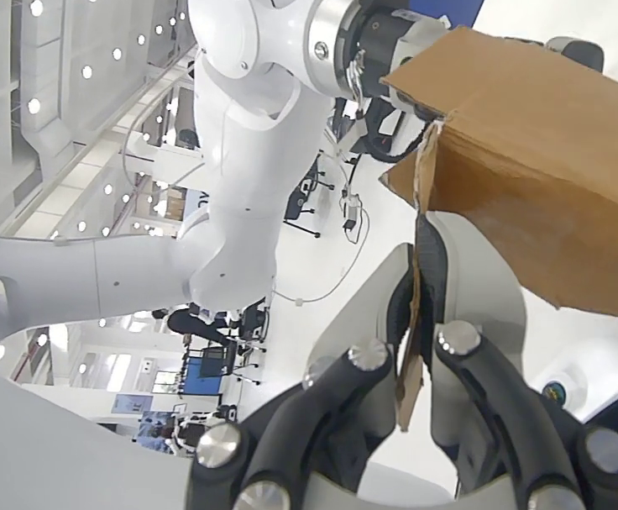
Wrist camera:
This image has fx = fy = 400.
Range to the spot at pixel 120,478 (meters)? 0.311 meters.
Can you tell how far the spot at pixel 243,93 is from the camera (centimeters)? 34.4 centimeters.
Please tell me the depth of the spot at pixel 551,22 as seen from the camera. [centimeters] 41.7 centimeters.
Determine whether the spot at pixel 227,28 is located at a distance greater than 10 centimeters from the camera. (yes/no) Yes.
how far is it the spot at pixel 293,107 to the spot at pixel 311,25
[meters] 0.082 meters.
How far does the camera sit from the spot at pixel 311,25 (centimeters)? 26.4 centimeters.
